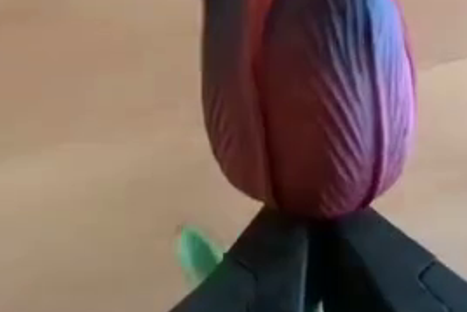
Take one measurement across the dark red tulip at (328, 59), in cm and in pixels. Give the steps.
True size: about 3.3 cm
Edge pixels: (202, 61), (409, 59)
Size in pixels = sqrt((409 - 202)^2 + (61 - 59)^2) = 207 px
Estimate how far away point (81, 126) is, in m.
0.192
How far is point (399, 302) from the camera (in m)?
0.061
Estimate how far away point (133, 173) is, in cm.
19.3
